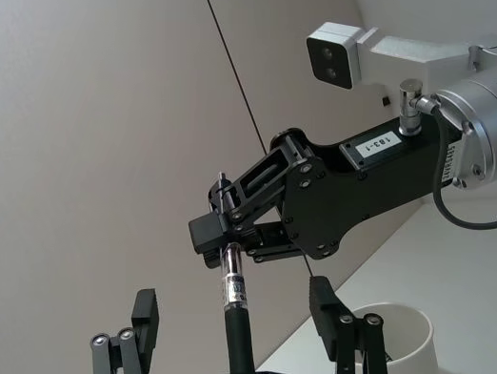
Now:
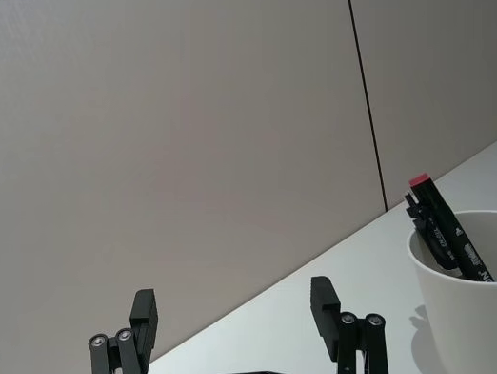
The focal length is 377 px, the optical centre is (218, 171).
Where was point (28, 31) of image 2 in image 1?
[7, 204]
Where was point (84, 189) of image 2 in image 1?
[56, 331]
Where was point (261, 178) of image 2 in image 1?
[210, 295]
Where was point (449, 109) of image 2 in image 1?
hidden
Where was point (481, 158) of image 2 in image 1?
[389, 245]
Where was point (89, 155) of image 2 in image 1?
[60, 299]
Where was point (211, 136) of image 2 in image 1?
[164, 266]
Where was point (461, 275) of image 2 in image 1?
hidden
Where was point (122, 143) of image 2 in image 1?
[88, 284]
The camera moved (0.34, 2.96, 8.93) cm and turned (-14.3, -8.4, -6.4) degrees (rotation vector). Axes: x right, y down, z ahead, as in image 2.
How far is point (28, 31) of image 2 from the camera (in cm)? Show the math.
Same point in image 1: (7, 204)
Lens distortion: small
With the camera's turn undone = (7, 204) rotated by (14.3, 8.4, 6.4) degrees = (75, 91)
Disparity in y = 91 − 31 = 60 px
Pixels from centre = 91 − 171 = -80 px
Depth = (focal length × move down − pixels from centre × move ahead) / disparity = (377 × 2.96 − (-80) × 8.93) / 60 = (1115.92 − (-714.4)) / 60 = 1830.32 / 60 = 30.5 cm
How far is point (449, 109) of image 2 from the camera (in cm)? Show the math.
Same point in image 1: hidden, so can't triangulate
Depth by eye ≈ 56.9 cm
